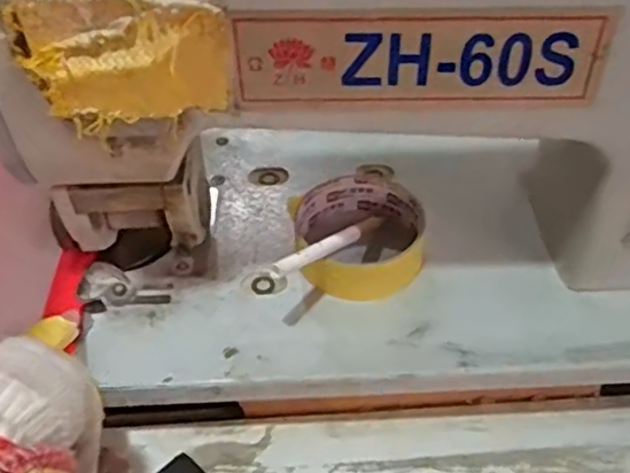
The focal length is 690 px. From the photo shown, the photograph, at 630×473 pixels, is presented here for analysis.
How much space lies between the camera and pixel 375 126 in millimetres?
331

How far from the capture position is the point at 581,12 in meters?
0.288

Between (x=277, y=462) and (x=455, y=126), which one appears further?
(x=277, y=462)

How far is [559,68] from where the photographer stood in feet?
1.012

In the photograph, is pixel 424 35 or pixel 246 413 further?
pixel 246 413

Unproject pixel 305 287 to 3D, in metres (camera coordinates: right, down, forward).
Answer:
(-0.005, 0.031, 0.422)

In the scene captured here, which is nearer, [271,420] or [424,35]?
[424,35]

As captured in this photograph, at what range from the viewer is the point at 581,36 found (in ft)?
0.980

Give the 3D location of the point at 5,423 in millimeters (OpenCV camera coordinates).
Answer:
(-119, 72, 274)

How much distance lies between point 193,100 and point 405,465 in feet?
0.770

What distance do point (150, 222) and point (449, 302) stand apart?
0.629 ft

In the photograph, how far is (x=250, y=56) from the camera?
0.305 meters

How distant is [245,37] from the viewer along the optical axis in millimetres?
299

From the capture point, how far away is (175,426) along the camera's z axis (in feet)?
1.360

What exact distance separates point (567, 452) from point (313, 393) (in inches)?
6.14

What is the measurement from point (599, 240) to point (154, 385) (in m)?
0.262

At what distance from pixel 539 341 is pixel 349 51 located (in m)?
0.201

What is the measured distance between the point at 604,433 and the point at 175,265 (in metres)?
0.282

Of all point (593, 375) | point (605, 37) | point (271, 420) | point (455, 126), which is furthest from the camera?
point (271, 420)

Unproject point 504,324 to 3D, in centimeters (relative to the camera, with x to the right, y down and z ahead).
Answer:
(11.1, 5.2, 39.8)

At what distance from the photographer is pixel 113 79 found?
0.299m

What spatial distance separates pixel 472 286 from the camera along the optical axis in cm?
41.7

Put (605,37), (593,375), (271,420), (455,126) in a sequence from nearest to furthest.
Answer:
(605,37)
(455,126)
(593,375)
(271,420)
